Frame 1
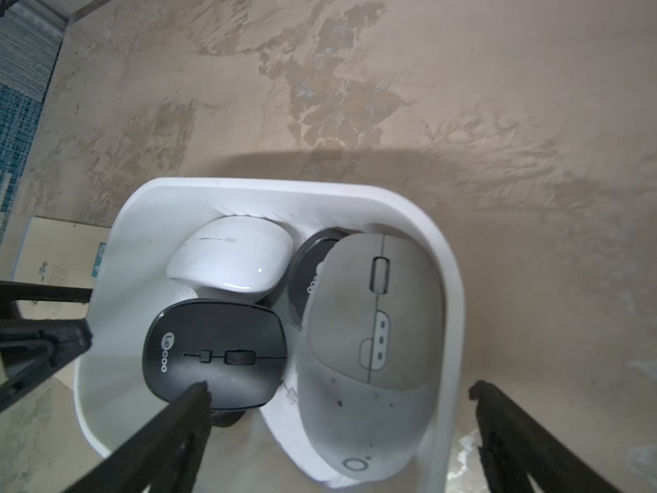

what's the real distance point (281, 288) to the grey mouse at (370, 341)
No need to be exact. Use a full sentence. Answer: Going straight from point (281, 288) to the grey mouse at (370, 341) covers 89 mm.
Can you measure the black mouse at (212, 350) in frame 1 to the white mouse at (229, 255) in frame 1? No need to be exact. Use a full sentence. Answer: The straight-line distance between the black mouse at (212, 350) in frame 1 and the white mouse at (229, 255) in frame 1 is 58 mm.
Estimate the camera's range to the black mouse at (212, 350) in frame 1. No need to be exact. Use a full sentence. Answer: The camera sees the black mouse at (212, 350) in frame 1 at a depth of 162 mm.
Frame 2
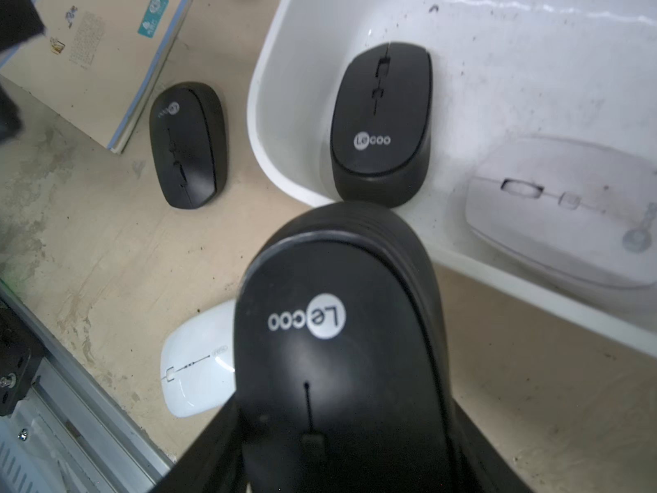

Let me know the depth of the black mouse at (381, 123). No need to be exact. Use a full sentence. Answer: From the viewpoint of this photo, the black mouse at (381, 123) is 154 mm away.
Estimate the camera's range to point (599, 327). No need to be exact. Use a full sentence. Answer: The camera depth at point (599, 327) is 83 mm.
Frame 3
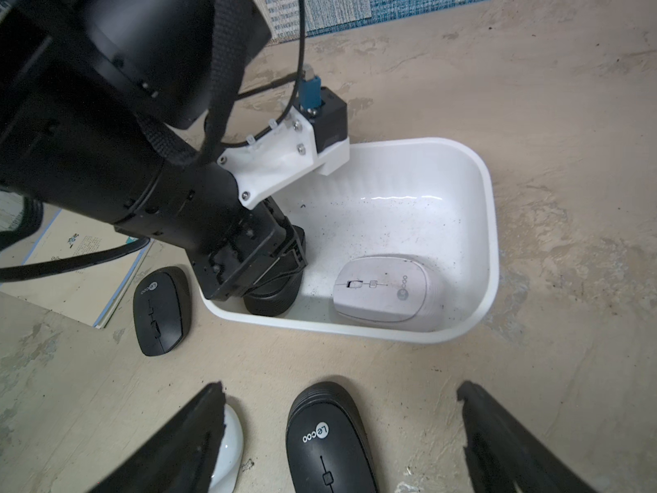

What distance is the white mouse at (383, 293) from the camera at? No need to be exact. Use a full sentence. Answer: The camera is separated from the white mouse at (383, 293) by 232 mm.
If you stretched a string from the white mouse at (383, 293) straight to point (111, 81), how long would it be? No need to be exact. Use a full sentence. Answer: The direct distance between the white mouse at (383, 293) and point (111, 81) works out to 203 mm.
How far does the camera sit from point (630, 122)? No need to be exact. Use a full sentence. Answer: Seen from the camera, point (630, 122) lies at a depth of 258 mm.
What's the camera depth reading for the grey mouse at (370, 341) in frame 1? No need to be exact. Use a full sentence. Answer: Looking through the camera, the grey mouse at (370, 341) in frame 1 is about 116 mm away.
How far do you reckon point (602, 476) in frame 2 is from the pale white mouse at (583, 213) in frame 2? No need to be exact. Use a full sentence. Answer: The pale white mouse at (583, 213) in frame 2 lies at a distance from point (602, 476) in frame 2 of about 121 mm.
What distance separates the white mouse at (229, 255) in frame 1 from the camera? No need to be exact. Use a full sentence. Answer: The camera depth at the white mouse at (229, 255) in frame 1 is 193 mm.
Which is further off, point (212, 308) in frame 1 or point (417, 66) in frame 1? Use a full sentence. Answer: Between point (212, 308) in frame 1 and point (417, 66) in frame 1, the greater distance from the camera belongs to point (417, 66) in frame 1.
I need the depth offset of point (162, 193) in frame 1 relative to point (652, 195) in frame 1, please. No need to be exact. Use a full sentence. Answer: Subtracting the depth of point (652, 195) in frame 1 from that of point (162, 193) in frame 1 gives 73 mm.
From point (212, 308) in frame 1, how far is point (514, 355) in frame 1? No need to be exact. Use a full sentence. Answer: The real-world distance between point (212, 308) in frame 1 and point (514, 355) in frame 1 is approximately 174 mm.
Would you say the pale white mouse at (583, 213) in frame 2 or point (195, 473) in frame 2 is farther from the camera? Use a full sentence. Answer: Of the pale white mouse at (583, 213) in frame 2 and point (195, 473) in frame 2, the one farther from the camera is the pale white mouse at (583, 213) in frame 2.
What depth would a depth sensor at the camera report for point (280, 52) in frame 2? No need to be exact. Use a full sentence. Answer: Looking through the camera, point (280, 52) in frame 2 is about 150 mm away.
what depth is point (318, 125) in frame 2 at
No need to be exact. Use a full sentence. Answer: Measured from the camera, point (318, 125) in frame 2 is 195 mm away.
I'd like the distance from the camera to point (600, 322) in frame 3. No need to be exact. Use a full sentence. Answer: Along the camera's viewing axis, point (600, 322) in frame 3 is 201 mm out.
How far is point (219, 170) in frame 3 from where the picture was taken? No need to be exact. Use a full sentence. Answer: Point (219, 170) in frame 3 has a depth from the camera of 181 mm.
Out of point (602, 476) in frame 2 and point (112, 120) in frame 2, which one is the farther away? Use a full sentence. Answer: Of the two, point (602, 476) in frame 2 and point (112, 120) in frame 2, the farther is point (112, 120) in frame 2.
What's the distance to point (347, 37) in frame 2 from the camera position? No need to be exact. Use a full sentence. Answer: Seen from the camera, point (347, 37) in frame 2 lies at a depth of 189 mm.
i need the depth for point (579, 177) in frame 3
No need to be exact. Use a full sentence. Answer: Point (579, 177) in frame 3 appears at a camera distance of 252 mm.
